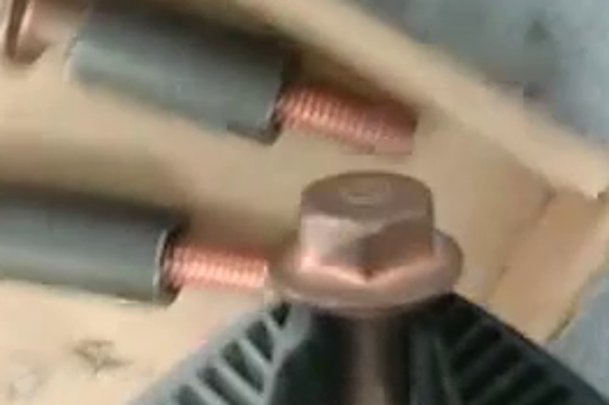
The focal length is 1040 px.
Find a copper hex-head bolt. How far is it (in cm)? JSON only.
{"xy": [179, 63], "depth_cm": 16.9}
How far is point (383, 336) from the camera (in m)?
0.119
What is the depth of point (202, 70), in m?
0.169
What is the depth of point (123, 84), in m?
0.171
